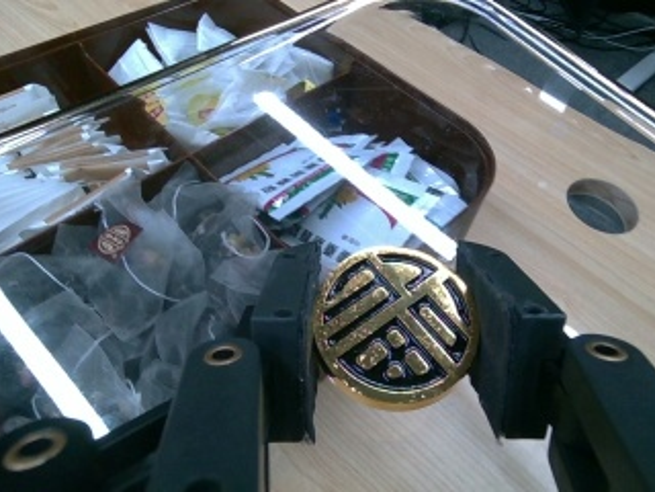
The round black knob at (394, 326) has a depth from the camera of 8.7 cm.
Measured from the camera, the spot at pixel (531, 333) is 7.0 cm away.
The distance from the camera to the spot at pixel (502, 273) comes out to 8.4 cm.
